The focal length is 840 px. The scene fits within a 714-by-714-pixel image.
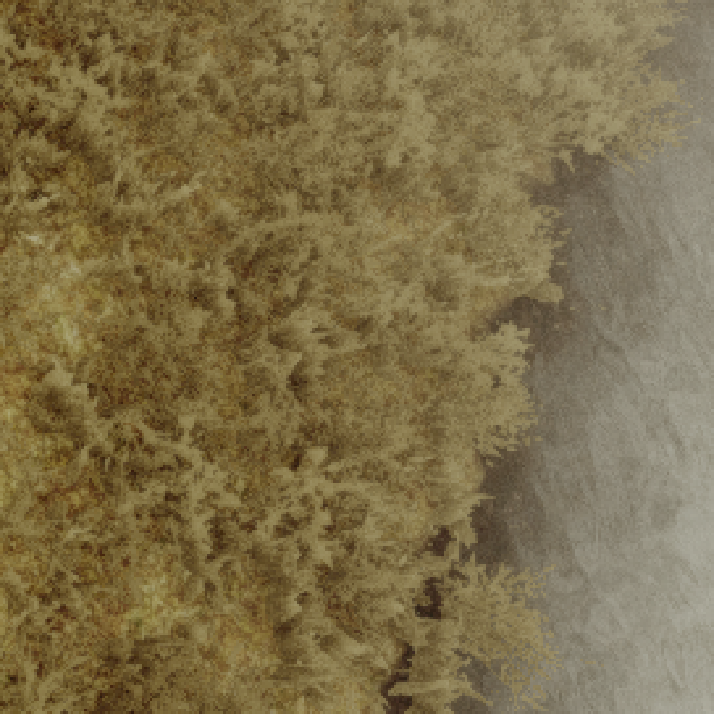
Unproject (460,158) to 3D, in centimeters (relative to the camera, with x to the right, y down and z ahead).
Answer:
(69, -143, 612)

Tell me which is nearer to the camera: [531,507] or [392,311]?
[392,311]

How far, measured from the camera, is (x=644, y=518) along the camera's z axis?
6.64m

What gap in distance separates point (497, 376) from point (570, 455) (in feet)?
2.69

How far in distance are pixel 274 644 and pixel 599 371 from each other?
3345 millimetres

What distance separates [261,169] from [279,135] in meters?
0.34

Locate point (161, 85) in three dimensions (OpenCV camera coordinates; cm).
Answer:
(-111, -156, 454)

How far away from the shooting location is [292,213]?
14.7ft

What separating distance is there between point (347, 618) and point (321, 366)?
4.52 feet

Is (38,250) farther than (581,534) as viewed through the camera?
No

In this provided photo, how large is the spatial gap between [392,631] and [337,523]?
638 millimetres

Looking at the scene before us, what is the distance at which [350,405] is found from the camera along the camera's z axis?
183 inches

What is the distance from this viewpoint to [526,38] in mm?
6934

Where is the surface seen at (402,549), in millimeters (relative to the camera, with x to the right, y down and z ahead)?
(212, 1083, 5160)

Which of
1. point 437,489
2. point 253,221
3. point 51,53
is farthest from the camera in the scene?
point 437,489

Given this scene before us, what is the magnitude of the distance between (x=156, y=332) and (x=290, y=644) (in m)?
1.73

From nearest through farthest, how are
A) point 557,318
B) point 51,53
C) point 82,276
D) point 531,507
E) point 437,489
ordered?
1. point 51,53
2. point 82,276
3. point 437,489
4. point 531,507
5. point 557,318

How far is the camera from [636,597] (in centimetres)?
644

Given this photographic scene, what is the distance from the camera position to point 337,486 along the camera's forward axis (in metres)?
4.25

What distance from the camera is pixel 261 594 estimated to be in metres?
4.53

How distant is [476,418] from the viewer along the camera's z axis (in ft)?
17.3

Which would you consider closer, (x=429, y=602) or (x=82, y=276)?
(x=82, y=276)

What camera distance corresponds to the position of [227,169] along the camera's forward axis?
4903 mm
